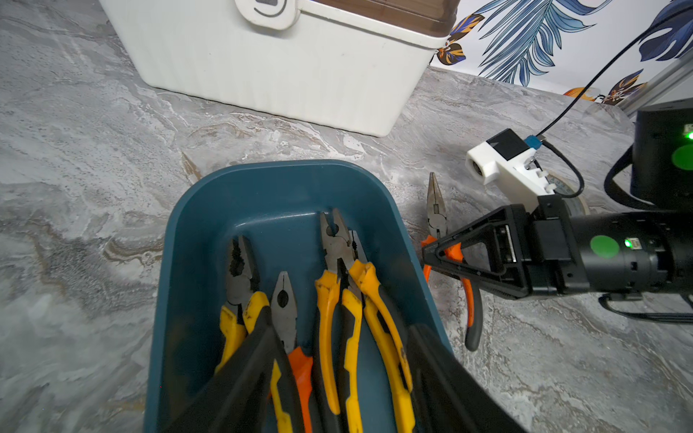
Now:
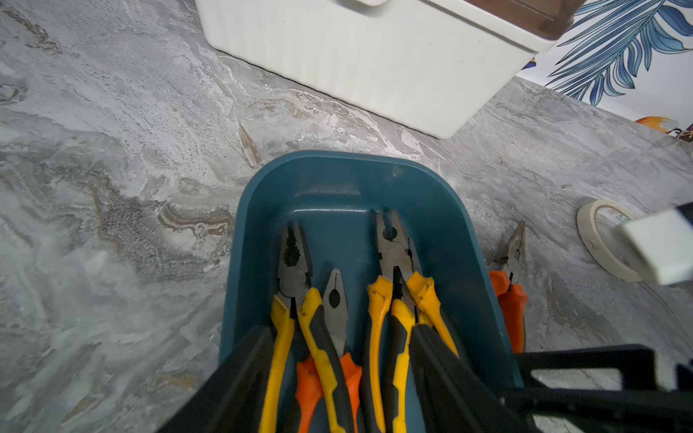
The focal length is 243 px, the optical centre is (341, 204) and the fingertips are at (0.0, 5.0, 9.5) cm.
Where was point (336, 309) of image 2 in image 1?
[285, 308]
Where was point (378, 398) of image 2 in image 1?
[330, 383]
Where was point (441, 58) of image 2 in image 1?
[356, 66]
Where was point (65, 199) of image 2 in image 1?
[4, 251]
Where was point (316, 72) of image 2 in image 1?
[251, 94]
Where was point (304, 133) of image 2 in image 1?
[247, 152]
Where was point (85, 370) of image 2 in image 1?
[33, 413]
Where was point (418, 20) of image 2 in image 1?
[326, 36]
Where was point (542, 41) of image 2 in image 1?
[435, 39]
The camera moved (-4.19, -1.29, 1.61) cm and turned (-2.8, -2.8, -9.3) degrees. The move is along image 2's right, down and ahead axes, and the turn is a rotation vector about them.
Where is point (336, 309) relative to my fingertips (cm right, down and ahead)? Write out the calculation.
In image 1: (285, 308)
Lens distortion: small
Corrected for the turn = (285, 308) rotated by (2.8, 2.8, 9.3) degrees = (284, 284)
Shift in x = 284 - 336 = -52 px
Pixels from centre = 284 - 341 = -57 px
Depth = (focal length * move right - pixels from centre * move ahead) / shift = (243 * (-4.19) - (-57) * 1.61) / (-52) = (-1018.17 - (-91.77)) / (-52) = -926.4 / (-52) = 17.8 cm
Right of the camera ~ -0.3 cm
Down from the camera ~ 7.2 cm
Offset = (right, down, depth) - fingertips = (-0.3, 7.2, 17.8) - (0.0, 5.0, 9.5) = (-0.3, 2.2, 8.3) cm
Would closing now pinch that exact spot? no
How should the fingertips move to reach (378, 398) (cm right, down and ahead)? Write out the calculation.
In image 1: (330, 383)
Lens distortion: small
Corrected for the turn = (330, 383) rotated by (2.8, 2.8, 9.3) degrees = (315, 362)
Shift in x = 315 - 378 = -63 px
Pixels from centre = 315 - 341 = -26 px
Depth = (focal length * move right - pixels from centre * move ahead) / shift = (243 * (-4.19) - (-26) * 1.61) / (-63) = (-1018.17 - (-41.86)) / (-63) = -976.31 / (-63) = 15.5 cm
Right of the camera ~ 2.4 cm
Down from the camera ~ 11.7 cm
Offset = (right, down, depth) - fingertips = (2.4, 11.7, 15.5) - (0.0, 5.0, 9.5) = (2.4, 6.7, 6.0) cm
Would closing now pinch that exact spot? no
